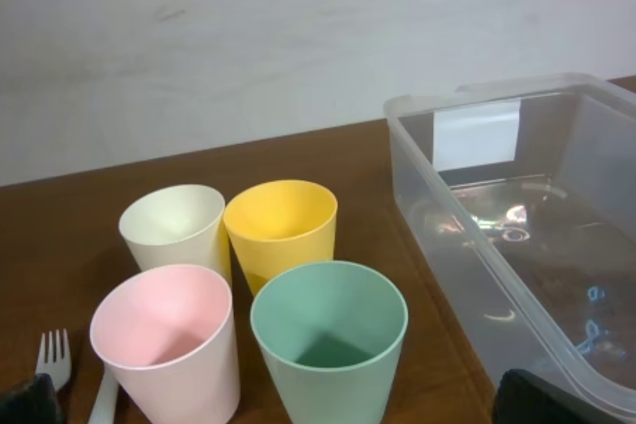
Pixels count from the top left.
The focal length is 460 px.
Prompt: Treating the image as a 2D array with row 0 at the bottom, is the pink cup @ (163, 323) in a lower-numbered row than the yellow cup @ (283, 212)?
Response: Yes.

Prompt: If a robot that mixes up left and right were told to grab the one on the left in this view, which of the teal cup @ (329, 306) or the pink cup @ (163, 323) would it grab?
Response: The teal cup.

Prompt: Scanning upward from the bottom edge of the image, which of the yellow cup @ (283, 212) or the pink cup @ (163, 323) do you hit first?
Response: The pink cup.

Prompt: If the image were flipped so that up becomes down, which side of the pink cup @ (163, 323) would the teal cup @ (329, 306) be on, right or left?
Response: Right.

